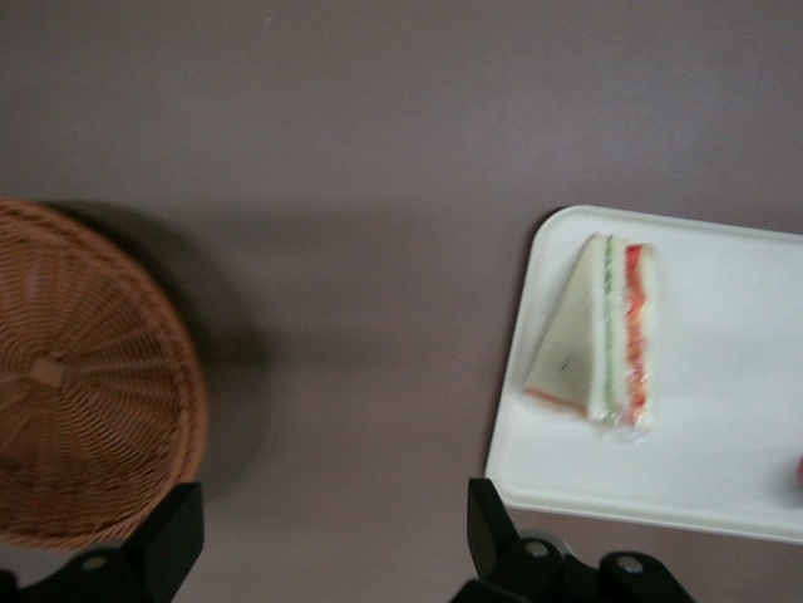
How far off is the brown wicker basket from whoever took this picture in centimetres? 40.2
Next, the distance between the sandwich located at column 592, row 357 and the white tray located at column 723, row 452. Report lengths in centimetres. 15.9
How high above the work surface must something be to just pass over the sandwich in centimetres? 2.9
